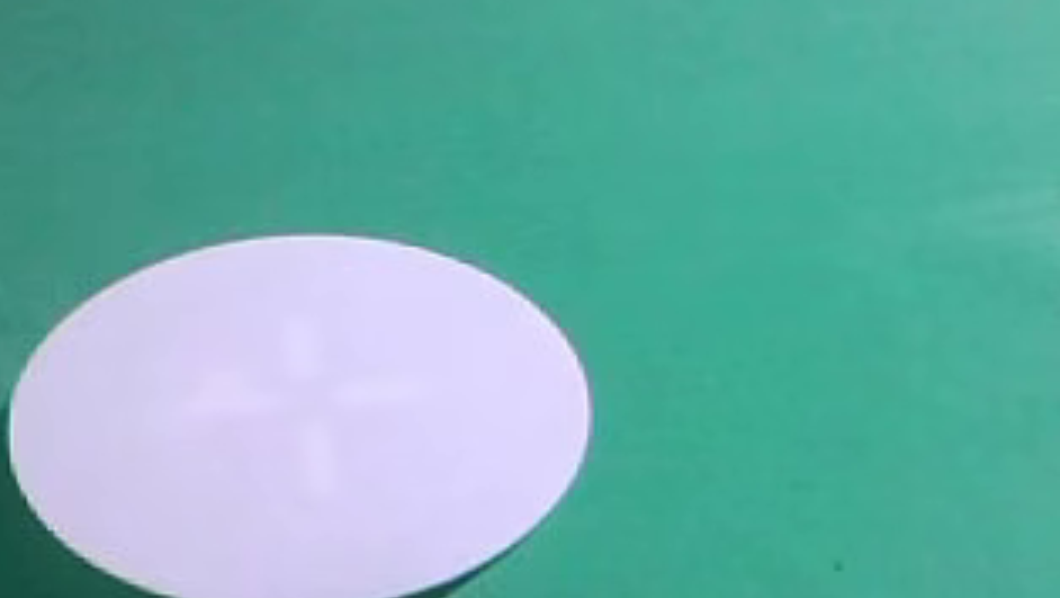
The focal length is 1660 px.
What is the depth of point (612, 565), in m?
0.314
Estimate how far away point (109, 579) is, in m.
0.322
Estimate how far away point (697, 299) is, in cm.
37.9
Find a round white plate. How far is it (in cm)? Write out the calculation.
Pixel: (281, 424)
Edge pixels: (11, 424), (589, 424)
Size in the image = 589 - 11 = 578 px
True size ≈ 11.6 cm
Depth = focal length · true size / size in the image = 1660 · 11.6 / 578 = 33.3 cm
